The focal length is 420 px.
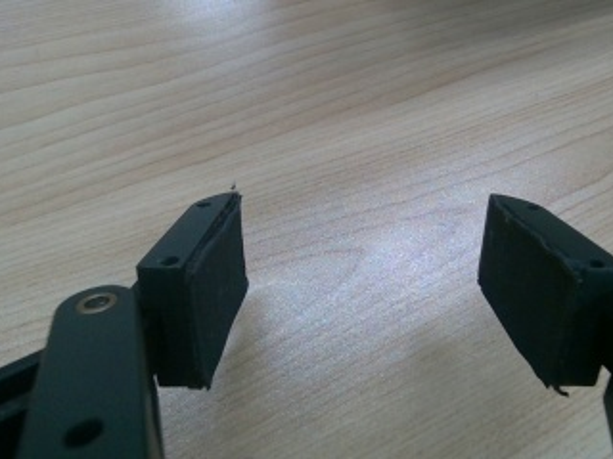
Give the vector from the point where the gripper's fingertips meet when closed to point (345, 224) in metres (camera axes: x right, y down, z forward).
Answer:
(0.000, 0.003, 0.030)

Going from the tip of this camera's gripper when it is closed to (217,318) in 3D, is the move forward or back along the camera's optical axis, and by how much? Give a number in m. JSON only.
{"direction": "back", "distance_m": 0.022}

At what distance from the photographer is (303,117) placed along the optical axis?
160mm

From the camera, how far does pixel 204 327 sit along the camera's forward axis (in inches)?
3.07

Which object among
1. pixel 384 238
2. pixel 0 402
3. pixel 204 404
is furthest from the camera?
pixel 384 238

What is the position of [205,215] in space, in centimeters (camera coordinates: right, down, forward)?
(-2.1, -0.3, 9.1)

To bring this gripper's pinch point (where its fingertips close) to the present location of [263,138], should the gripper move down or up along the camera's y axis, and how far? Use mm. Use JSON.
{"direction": "up", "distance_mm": 29}

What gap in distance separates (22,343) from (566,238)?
0.14m

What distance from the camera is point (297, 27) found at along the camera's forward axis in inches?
7.37

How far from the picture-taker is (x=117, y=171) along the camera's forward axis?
0.15 m

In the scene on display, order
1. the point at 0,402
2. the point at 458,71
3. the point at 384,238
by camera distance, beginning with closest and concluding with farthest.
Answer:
the point at 0,402, the point at 384,238, the point at 458,71

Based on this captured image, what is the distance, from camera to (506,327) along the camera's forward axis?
0.09m

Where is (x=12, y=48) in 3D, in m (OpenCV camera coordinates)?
(-0.118, -0.073, 0.176)

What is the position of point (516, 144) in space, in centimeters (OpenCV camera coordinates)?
(8.1, -3.3, 15.5)

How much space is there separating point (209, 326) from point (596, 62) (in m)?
0.21

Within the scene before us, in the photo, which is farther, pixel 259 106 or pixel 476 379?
pixel 259 106

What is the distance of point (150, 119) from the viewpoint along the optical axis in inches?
6.24

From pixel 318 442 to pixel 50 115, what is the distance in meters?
0.15

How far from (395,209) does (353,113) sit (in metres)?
0.05

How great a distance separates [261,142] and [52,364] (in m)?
0.11

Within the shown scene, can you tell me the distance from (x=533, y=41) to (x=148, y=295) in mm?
202

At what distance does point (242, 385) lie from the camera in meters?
0.11

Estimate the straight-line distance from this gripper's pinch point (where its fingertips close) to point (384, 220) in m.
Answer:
0.03

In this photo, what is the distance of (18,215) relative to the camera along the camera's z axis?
0.451 ft

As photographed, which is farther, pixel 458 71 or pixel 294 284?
pixel 458 71

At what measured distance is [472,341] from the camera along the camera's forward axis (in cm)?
11.7
